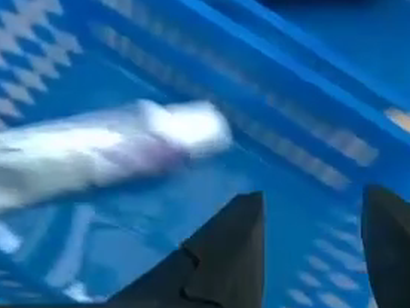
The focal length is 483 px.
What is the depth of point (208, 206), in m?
0.19
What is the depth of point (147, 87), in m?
0.20
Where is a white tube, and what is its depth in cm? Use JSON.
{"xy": [69, 160], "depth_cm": 16.7}
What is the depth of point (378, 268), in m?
0.09
